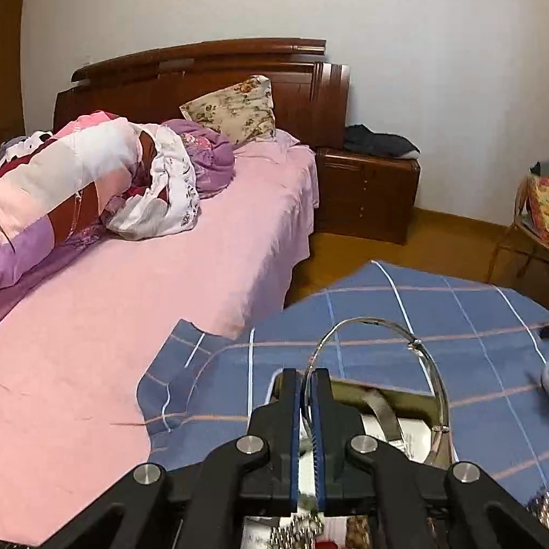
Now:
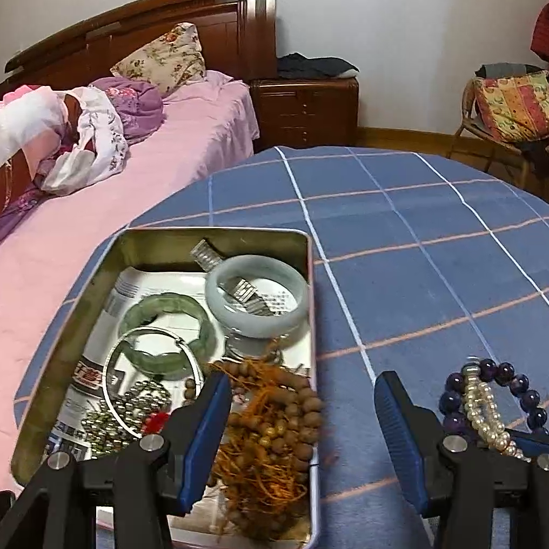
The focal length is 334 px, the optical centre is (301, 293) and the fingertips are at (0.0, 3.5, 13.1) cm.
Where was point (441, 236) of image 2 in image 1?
[520, 386]
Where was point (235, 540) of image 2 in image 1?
out of view
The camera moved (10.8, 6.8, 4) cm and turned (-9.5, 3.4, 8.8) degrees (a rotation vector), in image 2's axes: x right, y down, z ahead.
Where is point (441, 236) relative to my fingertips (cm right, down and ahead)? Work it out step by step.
Match in image 1: (520, 386)
Lens distortion: too large to triangulate
Depth ≈ 29.4 cm
Right of the camera ≈ 13.3 cm
Down from the camera ≈ -5.4 cm
Offset = (right, down, depth) − fingertips = (13.3, -5.4, 29.4) − (0.0, 3.5, 13.1) = (13.3, -8.9, 16.3) cm
Is that point where the fingertips would close? no
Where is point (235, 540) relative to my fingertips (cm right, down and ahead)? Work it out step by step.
Match in image 1: out of view, so can't triangulate
Depth ≈ 12.6 cm
Right of the camera ≈ -3.1 cm
Down from the camera ≈ 11.9 cm
Offset = (right, down, depth) − fingertips = (-3.1, 11.9, 12.6) − (0.0, 3.5, 13.1) = (-3.1, 8.4, -0.5) cm
Is that point where the fingertips would close? no
